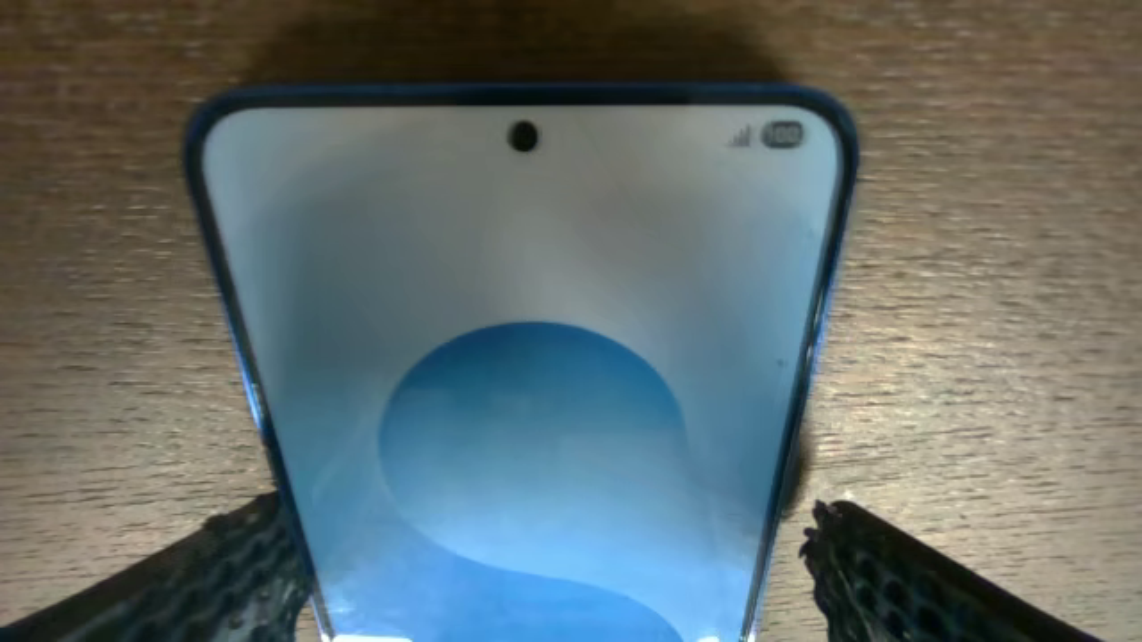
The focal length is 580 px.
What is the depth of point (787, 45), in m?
0.069
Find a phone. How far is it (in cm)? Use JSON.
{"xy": [525, 259], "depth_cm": 6.7}
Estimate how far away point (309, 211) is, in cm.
6.4
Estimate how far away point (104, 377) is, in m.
0.084
